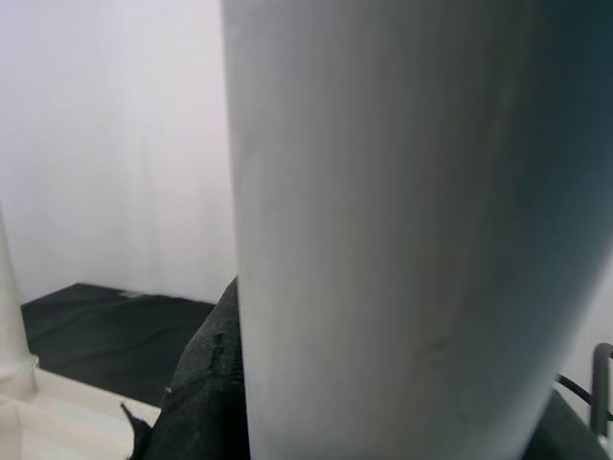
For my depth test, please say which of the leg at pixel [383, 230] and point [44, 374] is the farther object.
point [44, 374]
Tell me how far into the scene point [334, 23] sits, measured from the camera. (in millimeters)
51 millimeters
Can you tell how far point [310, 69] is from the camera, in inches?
2.2 inches
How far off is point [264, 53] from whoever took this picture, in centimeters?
6.3 centimeters
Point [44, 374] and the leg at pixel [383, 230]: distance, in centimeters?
68.3 centimeters
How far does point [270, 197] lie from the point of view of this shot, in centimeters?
6.1 centimeters
